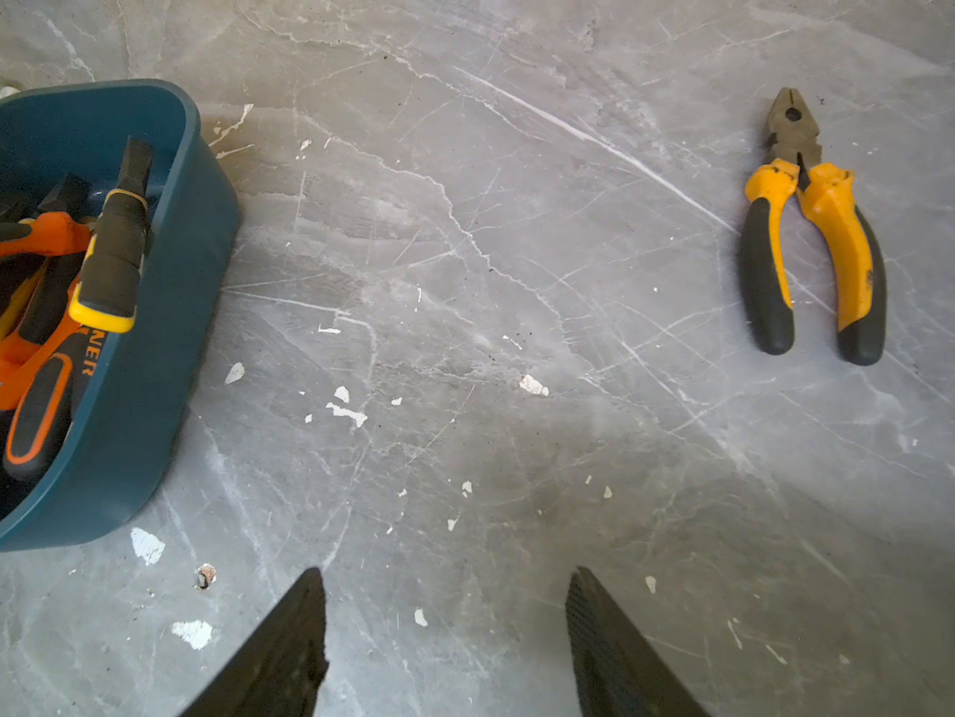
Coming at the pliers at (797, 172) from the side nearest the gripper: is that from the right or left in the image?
left

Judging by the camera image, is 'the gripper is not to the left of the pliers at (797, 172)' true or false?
false

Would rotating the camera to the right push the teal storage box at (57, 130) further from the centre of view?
yes

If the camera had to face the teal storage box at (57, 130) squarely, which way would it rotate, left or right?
left

